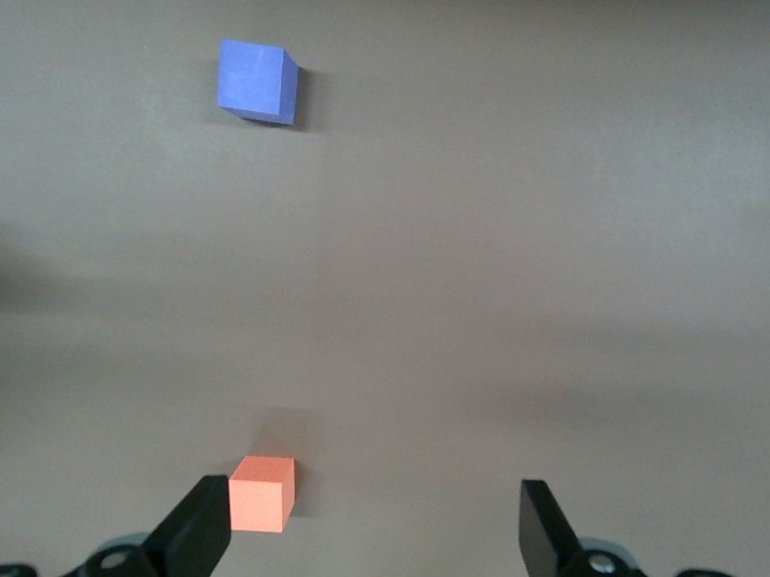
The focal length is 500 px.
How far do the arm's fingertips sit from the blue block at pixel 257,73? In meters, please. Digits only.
0.446
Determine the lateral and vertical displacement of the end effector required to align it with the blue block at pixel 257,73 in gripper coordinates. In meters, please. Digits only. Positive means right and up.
[-0.136, 0.249]
